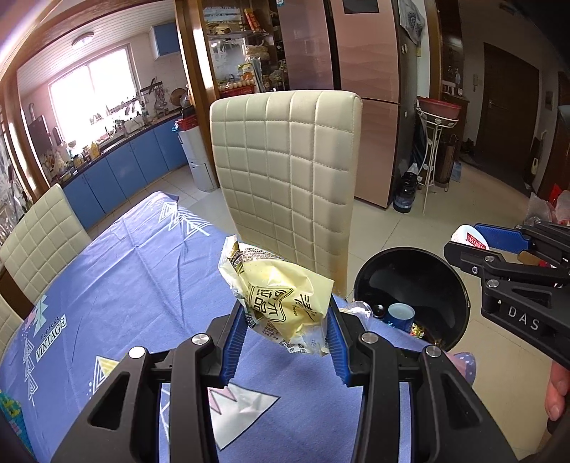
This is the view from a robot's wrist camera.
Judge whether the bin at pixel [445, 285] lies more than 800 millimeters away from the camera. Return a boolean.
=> false
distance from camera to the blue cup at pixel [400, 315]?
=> 436 millimeters
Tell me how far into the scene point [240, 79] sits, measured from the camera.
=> 1515 millimeters
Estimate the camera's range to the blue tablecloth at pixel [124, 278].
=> 323 millimeters
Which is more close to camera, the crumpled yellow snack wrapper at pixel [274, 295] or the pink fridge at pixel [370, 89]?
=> the crumpled yellow snack wrapper
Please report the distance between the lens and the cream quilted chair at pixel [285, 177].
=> 439 millimeters
